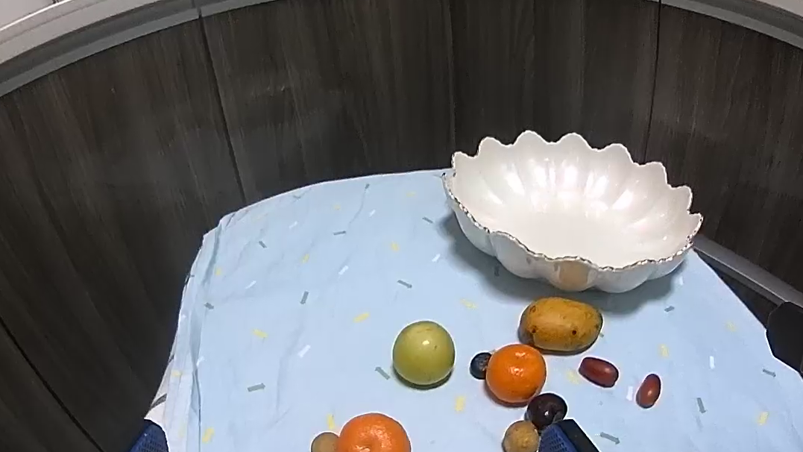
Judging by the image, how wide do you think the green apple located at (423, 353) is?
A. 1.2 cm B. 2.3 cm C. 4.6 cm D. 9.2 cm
C.
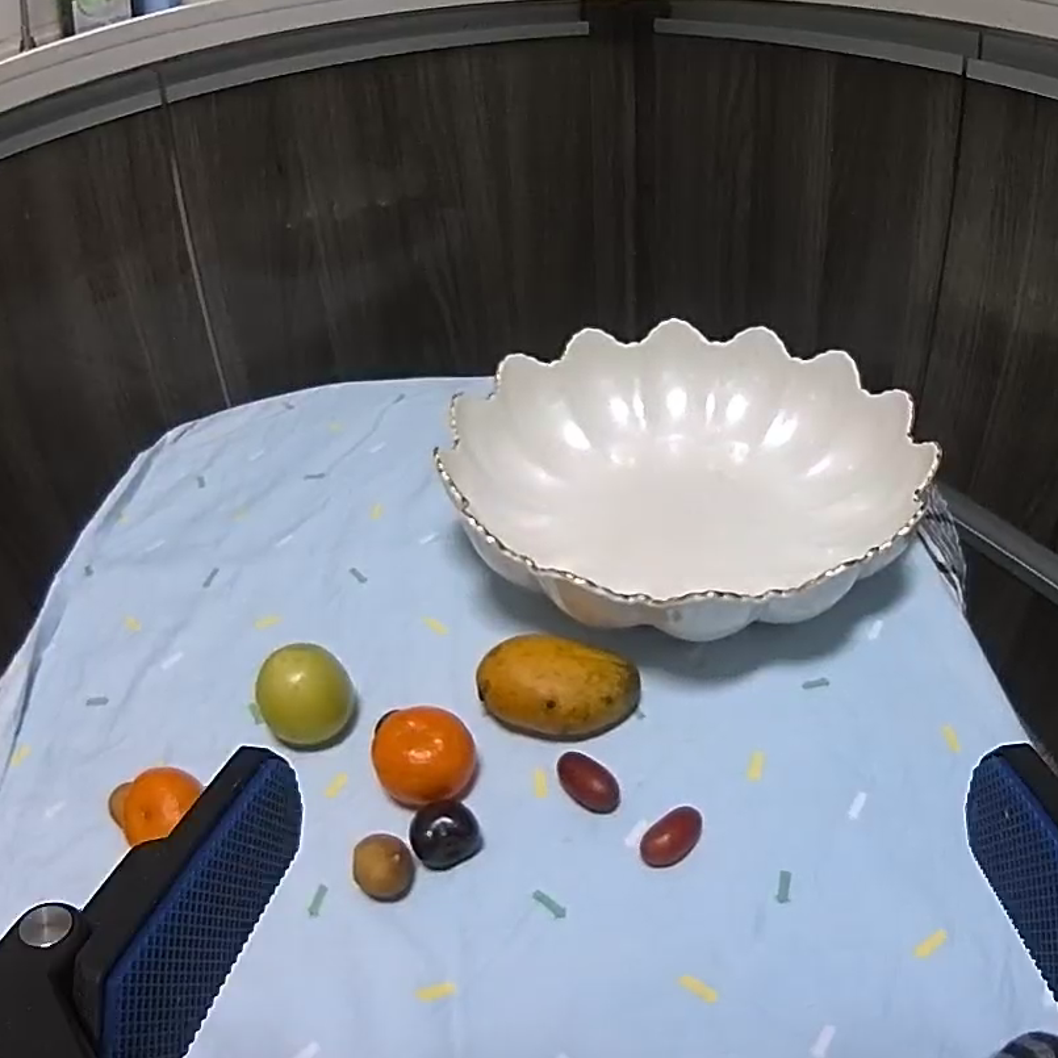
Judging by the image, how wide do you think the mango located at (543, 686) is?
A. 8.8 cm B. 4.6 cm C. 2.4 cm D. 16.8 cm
B.
